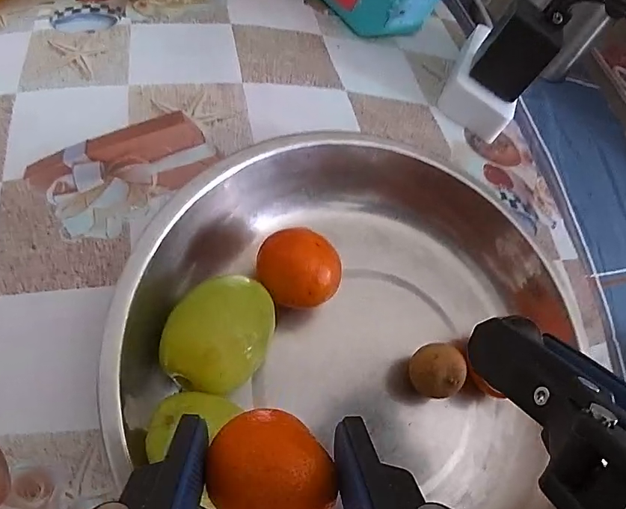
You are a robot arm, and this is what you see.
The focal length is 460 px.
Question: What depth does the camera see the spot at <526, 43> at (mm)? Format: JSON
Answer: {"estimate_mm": 249}

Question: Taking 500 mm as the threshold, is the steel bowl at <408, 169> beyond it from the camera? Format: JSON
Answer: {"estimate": false}

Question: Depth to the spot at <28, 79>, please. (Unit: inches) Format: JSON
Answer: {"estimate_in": 8.6}

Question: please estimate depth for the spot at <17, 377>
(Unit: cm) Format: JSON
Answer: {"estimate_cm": 15.7}

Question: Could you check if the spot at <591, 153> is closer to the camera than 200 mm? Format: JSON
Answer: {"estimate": false}

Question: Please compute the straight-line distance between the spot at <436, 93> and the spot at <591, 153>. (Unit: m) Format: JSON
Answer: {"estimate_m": 0.176}

